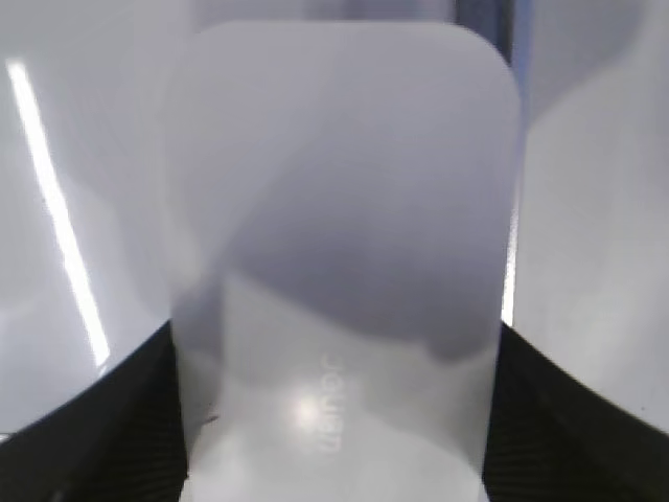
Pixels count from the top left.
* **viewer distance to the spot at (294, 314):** 3.7 in
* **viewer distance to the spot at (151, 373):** 3.5 in
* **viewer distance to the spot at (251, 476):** 4.1 in
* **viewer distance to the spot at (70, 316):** 7.2 in
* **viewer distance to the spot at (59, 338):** 7.4 in
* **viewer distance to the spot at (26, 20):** 5.6 in
